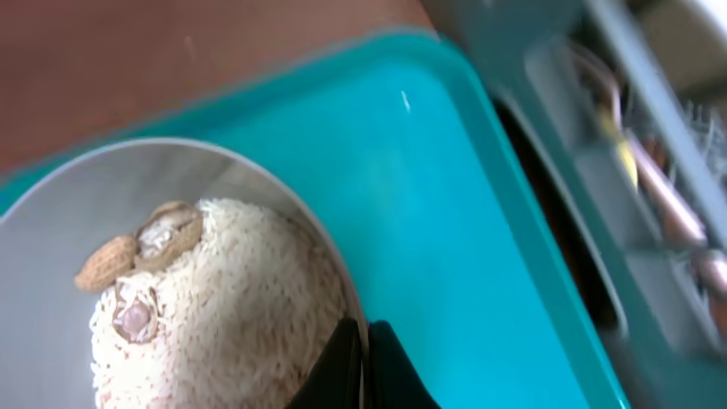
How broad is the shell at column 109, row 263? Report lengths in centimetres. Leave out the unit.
1.0
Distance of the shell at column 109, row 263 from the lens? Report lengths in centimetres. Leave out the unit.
11.8
